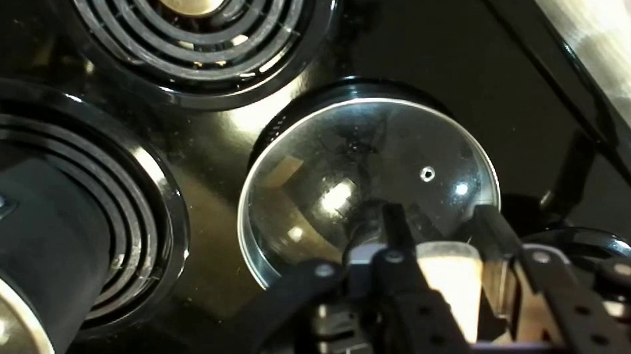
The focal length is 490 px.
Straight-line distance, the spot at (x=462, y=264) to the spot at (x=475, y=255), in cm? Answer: Approx. 0.6 centimeters.
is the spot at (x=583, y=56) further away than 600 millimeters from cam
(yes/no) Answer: No.
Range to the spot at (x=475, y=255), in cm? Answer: Approx. 15.4 centimeters.
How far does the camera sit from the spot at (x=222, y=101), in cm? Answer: Approx. 35.8 centimeters.
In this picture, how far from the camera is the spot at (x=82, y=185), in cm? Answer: Approx. 37.7 centimeters.
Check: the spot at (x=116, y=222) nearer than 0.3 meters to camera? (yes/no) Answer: No.
